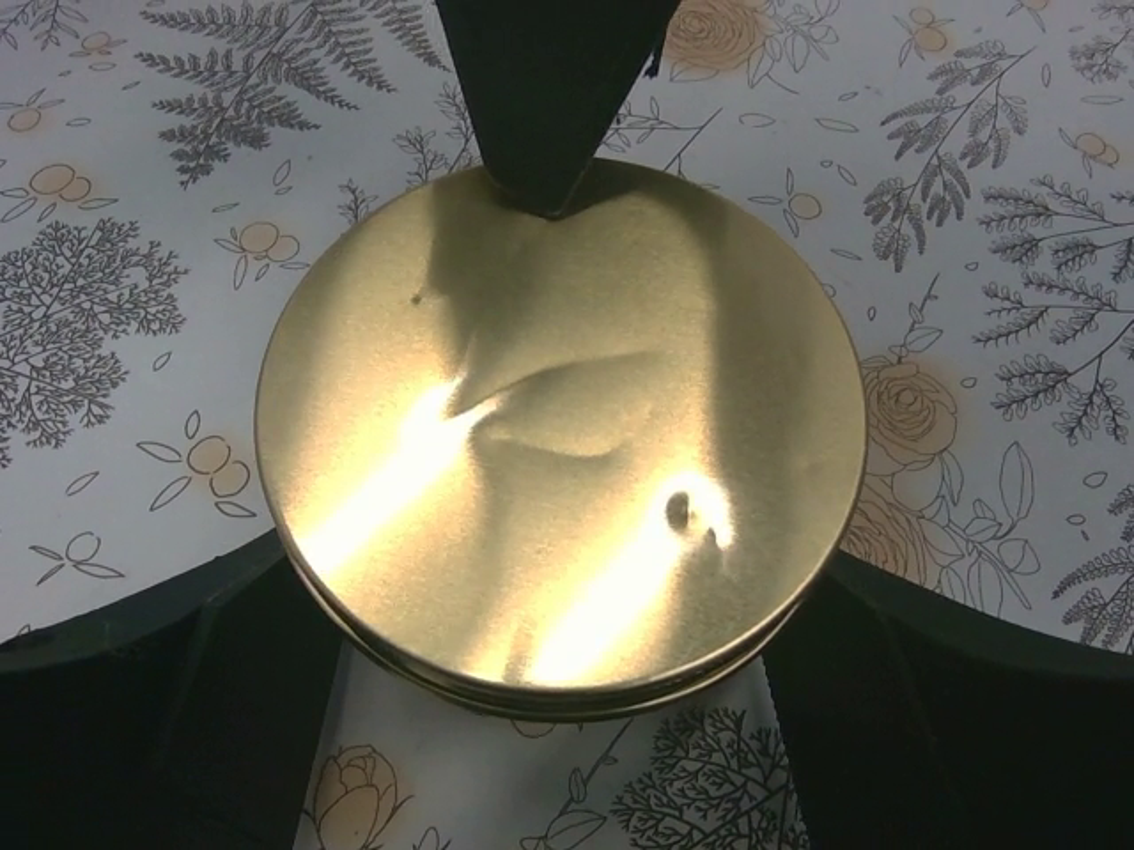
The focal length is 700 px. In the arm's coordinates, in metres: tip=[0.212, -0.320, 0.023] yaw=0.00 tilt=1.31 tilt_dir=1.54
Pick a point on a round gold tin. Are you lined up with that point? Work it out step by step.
Round gold tin: pixel (560, 450)
Going straight down, the gripper lands at: (546, 515)
Gap right in the picture ~ -0.003 m
Gap up in the picture ~ -0.011 m (measured parallel to the ground, though from here the point appears above the landing spot)
Picture right, in the arm's axes = (cos(yaw), sin(yaw)) = (cos(0.00), sin(0.00)) = (1.000, 0.000)
Picture up, in the arm's axes = (-sin(yaw), cos(yaw)) = (0.000, 1.000)
Move = gap right * picture right + gap up * picture up = -0.003 * (1.000, 0.000) + (-0.011) * (0.000, 1.000) = (-0.003, -0.011) m
New position = tip + move = (0.212, -0.320) + (-0.003, -0.011) = (0.209, -0.331) m
Distance to move = sqrt((-0.003)**2 + (-0.011)**2) = 0.011 m
Lined up (within 0.02 m)? 0.011 < 0.02, so yes
